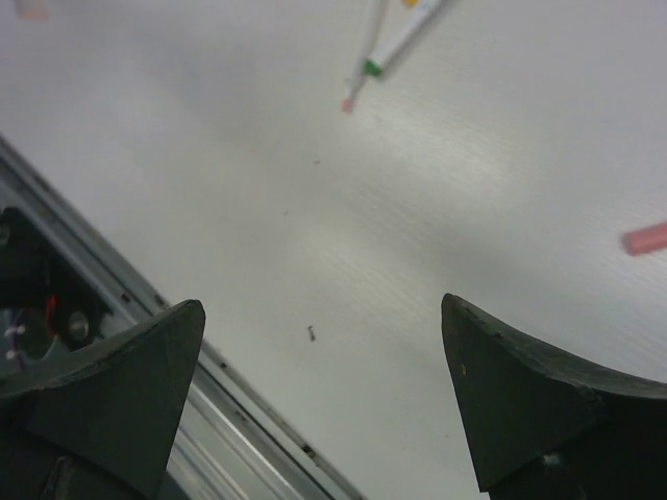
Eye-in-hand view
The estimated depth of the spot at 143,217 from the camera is 37.8 centimeters.
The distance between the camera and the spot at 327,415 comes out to 29.7 centimeters.
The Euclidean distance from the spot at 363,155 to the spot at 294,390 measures 17.9 centimeters.
